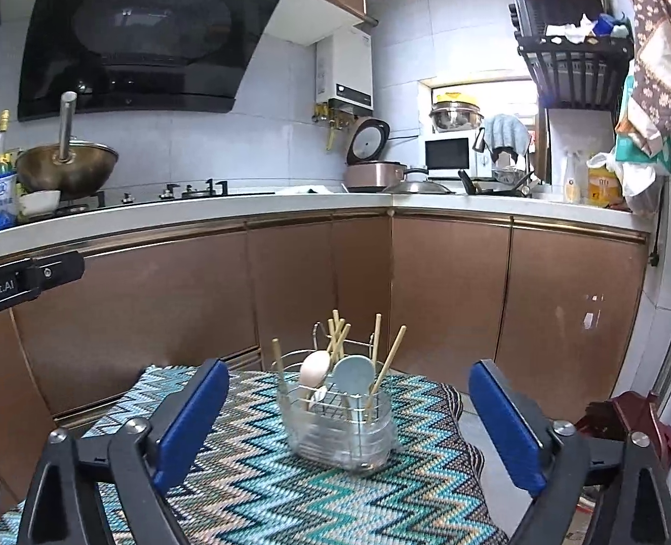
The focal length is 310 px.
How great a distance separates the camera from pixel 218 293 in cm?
67.9

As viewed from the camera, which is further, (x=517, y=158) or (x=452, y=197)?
(x=517, y=158)

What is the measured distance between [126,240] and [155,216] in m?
0.077

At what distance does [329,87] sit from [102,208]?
1255 millimetres

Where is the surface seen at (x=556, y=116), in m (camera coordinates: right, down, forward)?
(0.991, -0.713, 1.022)

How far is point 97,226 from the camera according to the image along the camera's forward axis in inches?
17.87

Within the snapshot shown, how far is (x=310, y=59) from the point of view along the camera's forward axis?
4.539ft

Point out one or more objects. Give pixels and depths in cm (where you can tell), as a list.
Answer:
- wire utensil caddy [339, 428]
- white L-shaped counter [291, 208]: 78.8 cm
- rice cooker [371, 166]: 146.8 cm
- microwave [447, 155]: 142.8 cm
- pale blue spoon [353, 375]: 34.4 cm
- zigzag cloth [291, 512]: 27.4 cm

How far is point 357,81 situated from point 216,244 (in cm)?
130.9

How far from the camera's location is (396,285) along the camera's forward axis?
1169mm

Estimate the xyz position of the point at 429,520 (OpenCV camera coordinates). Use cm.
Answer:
(9.8, 27.0, 24.8)

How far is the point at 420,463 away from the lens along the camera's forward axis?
0.339 metres

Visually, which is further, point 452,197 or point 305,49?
point 305,49

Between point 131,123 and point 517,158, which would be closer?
point 131,123

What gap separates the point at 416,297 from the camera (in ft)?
3.659

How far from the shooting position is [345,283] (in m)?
0.995

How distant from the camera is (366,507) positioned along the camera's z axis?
0.916 ft

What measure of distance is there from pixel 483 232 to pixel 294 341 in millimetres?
664
